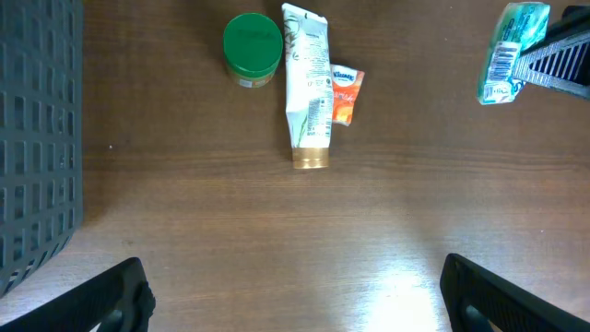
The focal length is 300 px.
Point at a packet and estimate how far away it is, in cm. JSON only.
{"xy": [347, 77], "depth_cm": 40.6}
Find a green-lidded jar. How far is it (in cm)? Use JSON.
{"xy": [253, 37], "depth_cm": 32.8}
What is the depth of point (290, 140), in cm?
42.3
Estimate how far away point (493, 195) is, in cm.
48.0
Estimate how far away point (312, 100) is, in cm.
38.2
